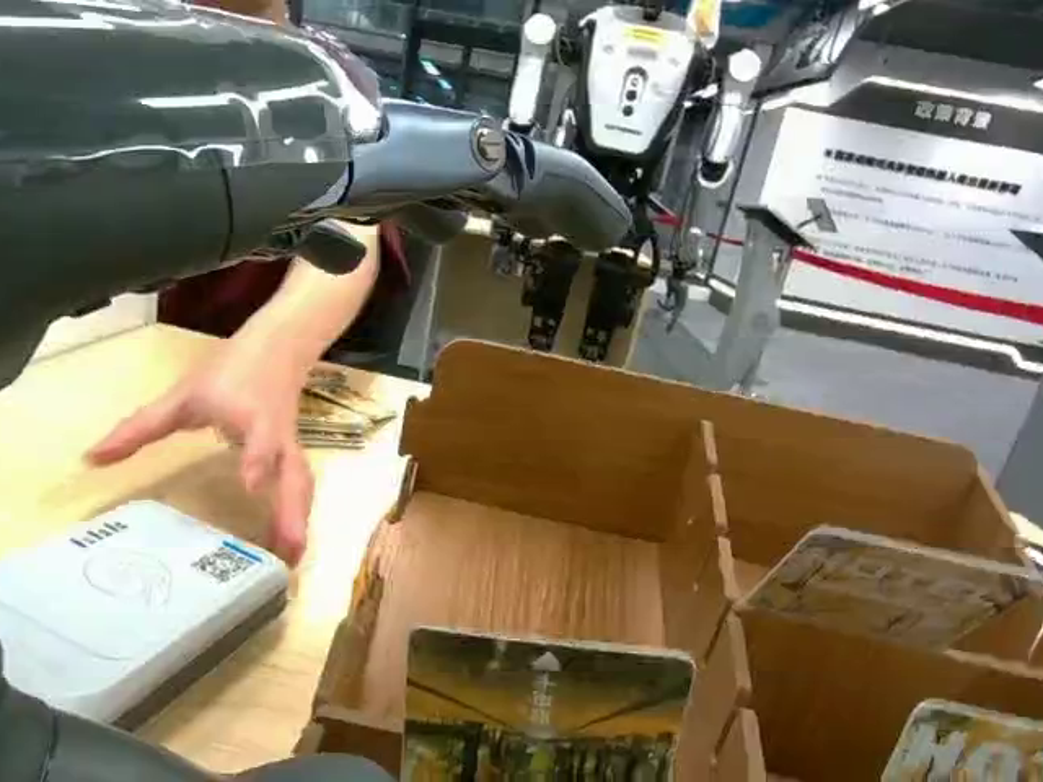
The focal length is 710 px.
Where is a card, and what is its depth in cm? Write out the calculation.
Pixel: (530, 709)
Edges: (407, 704), (682, 719)
Span in pixels = sqrt((682 - 407)**2 + (719 - 704)**2) = 275 px
True span ~ 5.3 cm
Depth = focal length * true span / span in pixels = 710 * 5.3 / 275 = 13.7 cm
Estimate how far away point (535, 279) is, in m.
2.24
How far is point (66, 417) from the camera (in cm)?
45.1
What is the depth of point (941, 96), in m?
5.56
